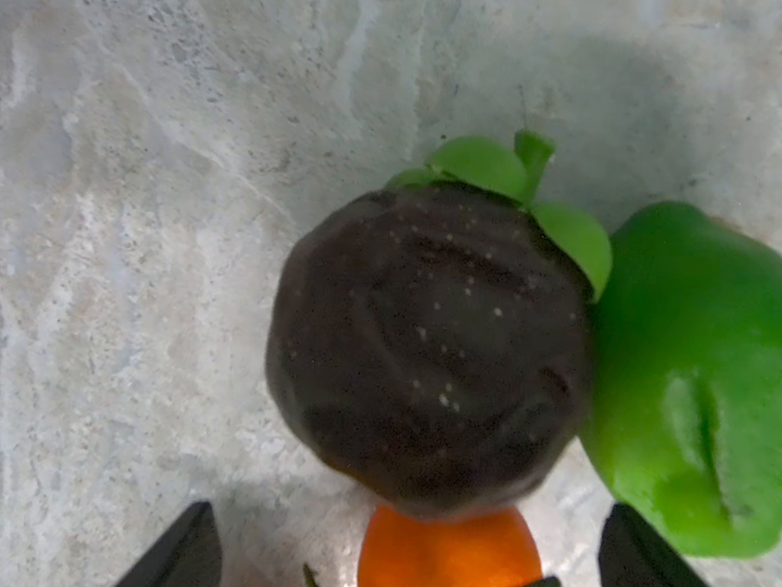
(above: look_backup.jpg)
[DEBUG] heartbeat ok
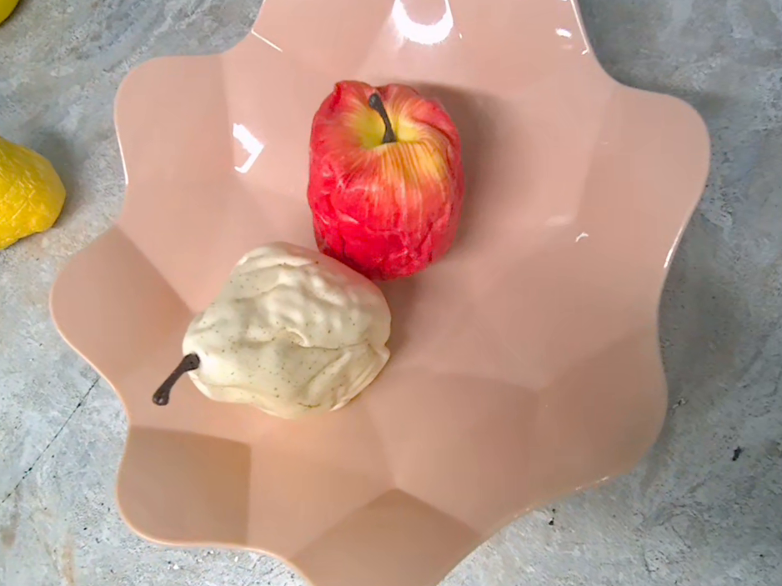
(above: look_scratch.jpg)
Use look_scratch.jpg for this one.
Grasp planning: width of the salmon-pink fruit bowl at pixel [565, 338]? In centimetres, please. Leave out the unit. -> 23.6
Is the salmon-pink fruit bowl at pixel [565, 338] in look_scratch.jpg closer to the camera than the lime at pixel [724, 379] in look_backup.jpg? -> Nope
